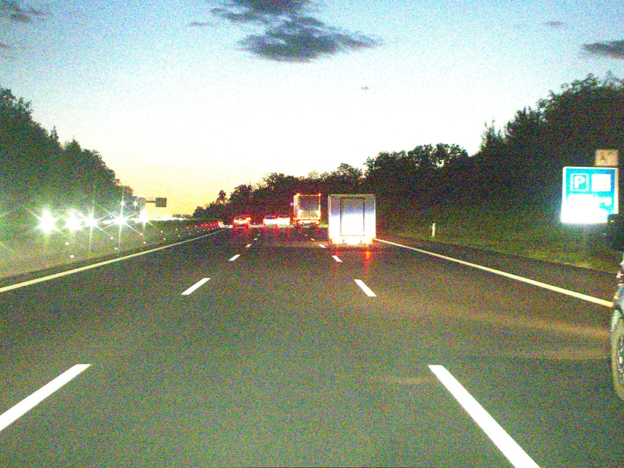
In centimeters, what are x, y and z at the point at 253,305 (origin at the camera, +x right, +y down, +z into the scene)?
(-95, 116, 2182)

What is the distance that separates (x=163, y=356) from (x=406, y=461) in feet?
20.7

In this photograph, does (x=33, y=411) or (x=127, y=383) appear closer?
(x=33, y=411)

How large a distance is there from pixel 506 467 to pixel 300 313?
11756 millimetres

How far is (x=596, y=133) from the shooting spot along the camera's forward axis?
7969 centimetres

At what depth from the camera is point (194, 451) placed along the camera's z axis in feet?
28.0

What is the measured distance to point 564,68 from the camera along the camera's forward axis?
4822 cm

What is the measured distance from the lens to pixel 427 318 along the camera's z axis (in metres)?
19.5

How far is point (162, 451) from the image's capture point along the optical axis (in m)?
8.64

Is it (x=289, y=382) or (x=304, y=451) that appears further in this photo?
(x=289, y=382)

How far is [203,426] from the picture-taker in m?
9.54

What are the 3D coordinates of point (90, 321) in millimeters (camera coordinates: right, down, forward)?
(-3047, 1191, 18407)

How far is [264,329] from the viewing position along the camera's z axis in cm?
1740

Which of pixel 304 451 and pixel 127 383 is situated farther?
pixel 127 383

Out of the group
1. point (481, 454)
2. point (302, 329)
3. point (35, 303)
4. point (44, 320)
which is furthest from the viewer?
point (35, 303)

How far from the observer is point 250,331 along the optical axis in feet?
55.7

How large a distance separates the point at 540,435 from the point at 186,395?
126 inches

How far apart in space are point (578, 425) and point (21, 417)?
161 inches

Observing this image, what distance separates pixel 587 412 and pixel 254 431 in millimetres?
2697

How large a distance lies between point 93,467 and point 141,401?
2787 millimetres

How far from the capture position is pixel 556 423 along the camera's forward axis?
32.3 feet

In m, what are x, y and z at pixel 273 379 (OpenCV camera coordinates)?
(-0.35, 1.32, 12.27)

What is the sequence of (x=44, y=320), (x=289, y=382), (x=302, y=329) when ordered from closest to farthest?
(x=289, y=382) → (x=302, y=329) → (x=44, y=320)
